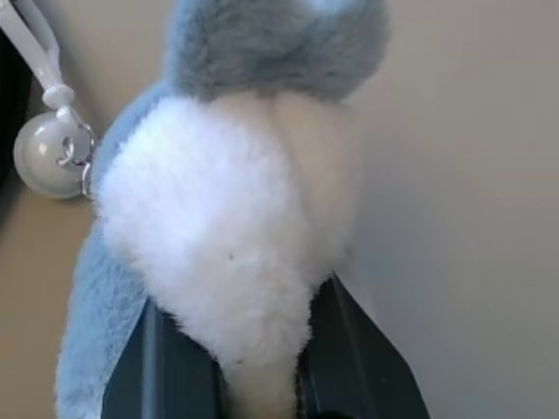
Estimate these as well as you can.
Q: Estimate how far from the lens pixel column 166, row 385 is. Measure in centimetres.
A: 9.2
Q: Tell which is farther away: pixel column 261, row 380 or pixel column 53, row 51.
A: pixel column 53, row 51
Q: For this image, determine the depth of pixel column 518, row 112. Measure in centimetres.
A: 20.0
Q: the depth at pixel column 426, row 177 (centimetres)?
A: 19.3
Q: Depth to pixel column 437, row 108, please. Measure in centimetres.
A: 19.7
